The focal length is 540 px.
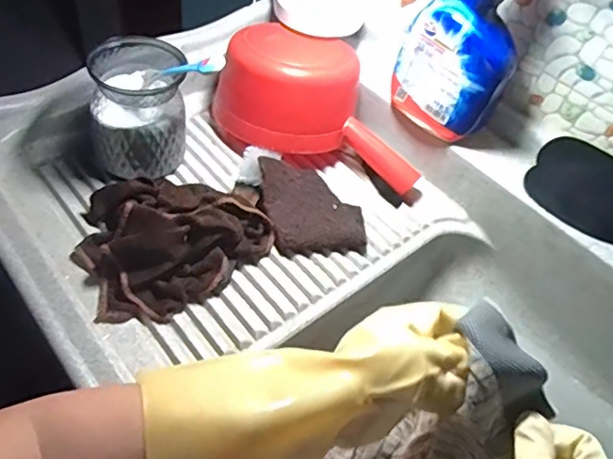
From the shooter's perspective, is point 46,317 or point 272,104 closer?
point 46,317

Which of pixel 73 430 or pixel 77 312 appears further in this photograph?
pixel 77 312

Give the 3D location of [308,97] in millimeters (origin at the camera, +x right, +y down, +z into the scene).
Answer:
(1, -152, 611)

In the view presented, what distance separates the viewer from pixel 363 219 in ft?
2.081

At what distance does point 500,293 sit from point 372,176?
8.25 inches

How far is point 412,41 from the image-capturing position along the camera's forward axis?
62.2 cm

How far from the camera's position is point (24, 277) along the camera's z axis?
1.505 ft

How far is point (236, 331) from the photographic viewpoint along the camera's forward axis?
0.489 meters

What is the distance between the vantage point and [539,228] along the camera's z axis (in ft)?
2.039

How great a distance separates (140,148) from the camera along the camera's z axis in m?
0.561

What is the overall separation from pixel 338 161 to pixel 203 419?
41.5cm

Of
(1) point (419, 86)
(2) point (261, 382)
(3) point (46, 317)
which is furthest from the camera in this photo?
(1) point (419, 86)

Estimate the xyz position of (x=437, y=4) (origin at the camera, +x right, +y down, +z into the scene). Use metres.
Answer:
(0.139, -0.243, 0.576)

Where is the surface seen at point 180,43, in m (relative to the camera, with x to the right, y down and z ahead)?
(-0.161, -0.236, 0.663)

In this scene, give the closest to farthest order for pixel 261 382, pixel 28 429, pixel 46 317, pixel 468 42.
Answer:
pixel 28 429
pixel 261 382
pixel 46 317
pixel 468 42

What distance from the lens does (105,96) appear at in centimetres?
53.5

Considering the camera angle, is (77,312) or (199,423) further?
(77,312)

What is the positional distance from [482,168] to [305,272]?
247 millimetres

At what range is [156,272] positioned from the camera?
0.501 meters

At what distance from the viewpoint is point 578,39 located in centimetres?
57.3

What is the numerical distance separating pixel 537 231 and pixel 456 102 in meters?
0.170

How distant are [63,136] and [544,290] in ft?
1.913

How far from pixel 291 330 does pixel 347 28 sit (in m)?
0.411
